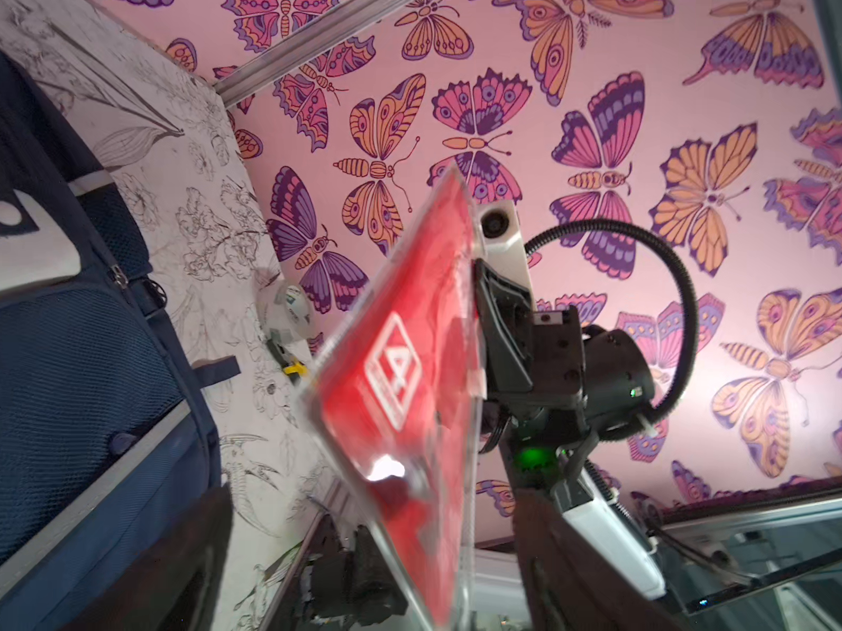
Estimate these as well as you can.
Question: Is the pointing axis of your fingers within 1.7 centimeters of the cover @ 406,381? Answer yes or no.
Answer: no

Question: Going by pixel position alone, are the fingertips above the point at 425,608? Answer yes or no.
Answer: yes

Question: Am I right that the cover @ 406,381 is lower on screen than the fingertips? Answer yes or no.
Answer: no

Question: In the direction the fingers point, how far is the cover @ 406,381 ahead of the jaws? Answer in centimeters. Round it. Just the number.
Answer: 1

